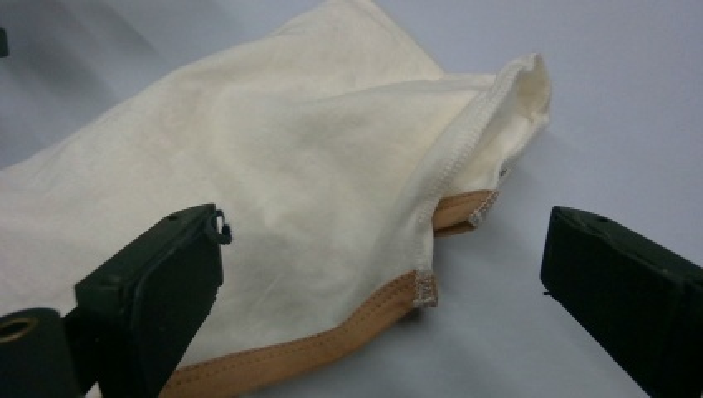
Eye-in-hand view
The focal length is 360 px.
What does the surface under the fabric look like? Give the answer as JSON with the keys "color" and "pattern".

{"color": "pale bluish grey", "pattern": "plain"}

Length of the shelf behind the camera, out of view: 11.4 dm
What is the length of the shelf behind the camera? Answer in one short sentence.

The shelf behind the camera is 11.4 dm long.

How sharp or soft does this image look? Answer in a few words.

Slightly soft and grainy

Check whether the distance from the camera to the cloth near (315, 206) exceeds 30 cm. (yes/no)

no

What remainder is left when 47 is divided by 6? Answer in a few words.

A remainder of 5

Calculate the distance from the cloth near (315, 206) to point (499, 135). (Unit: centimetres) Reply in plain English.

Approximately 7.7 cm.

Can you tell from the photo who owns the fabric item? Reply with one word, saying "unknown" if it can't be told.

Unknown

